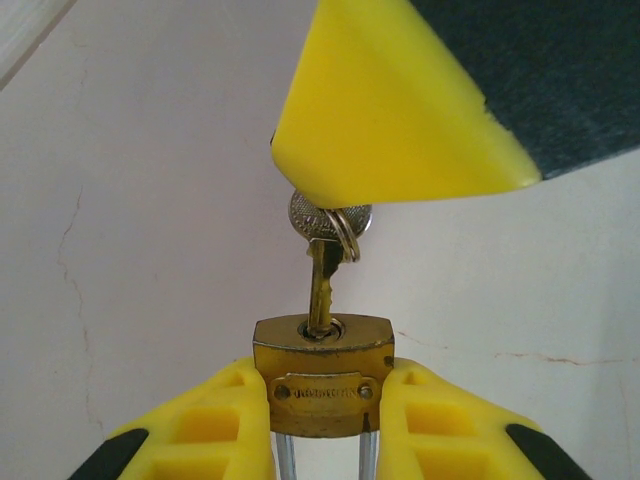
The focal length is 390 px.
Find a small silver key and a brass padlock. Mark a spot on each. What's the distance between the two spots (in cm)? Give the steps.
Small silver key: at (332, 232), depth: about 8.0 cm
Brass padlock: at (325, 382), depth: about 7.9 cm
Difference in the image plane: about 3.0 cm
Depth difference = 8.0 - 7.9 = 0.1 cm
Straight-line distance = sqrt(difference in the image plane^2 + depth difference^2) = sqrt(3.0^2 + 0.1^2) = 3.0 cm
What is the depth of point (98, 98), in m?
0.390
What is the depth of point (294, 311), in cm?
23.5
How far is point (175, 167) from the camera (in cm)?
31.7
